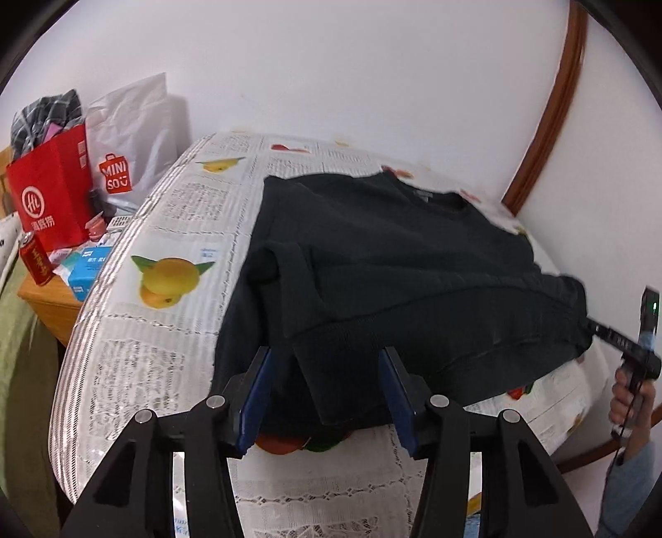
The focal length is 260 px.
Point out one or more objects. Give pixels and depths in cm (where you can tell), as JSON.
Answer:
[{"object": "red paper bag", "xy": [50, 195]}, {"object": "fruit-and-newsprint cloth", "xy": [166, 232], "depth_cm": 23.1}, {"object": "black sweatshirt", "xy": [389, 265]}, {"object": "red can", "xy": [35, 263]}, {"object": "white Miniso bag", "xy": [128, 141], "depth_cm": 34.1}]

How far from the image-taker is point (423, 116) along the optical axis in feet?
1.682

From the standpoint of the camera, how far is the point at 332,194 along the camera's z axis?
337 millimetres

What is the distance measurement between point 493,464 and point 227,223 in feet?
0.951

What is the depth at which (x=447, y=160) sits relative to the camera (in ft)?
1.987

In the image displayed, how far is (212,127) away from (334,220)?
46.0 cm

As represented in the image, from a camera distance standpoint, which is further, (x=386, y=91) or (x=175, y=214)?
(x=386, y=91)

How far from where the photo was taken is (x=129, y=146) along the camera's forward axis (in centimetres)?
34.9

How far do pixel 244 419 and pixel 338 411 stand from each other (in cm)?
8.1

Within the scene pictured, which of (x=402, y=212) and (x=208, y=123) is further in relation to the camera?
(x=208, y=123)

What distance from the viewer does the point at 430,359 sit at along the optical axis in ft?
0.512

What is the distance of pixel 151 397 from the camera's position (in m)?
0.129

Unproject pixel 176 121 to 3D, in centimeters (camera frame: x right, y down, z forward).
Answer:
(-36.0, -39.4, 44.4)

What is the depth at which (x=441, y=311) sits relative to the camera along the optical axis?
0.169 meters

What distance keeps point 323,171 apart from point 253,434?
42.2cm

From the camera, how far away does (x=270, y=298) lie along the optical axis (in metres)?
0.179

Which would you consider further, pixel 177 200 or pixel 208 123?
pixel 208 123

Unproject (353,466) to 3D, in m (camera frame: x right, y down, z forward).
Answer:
(0.017, 0.115, 0.133)
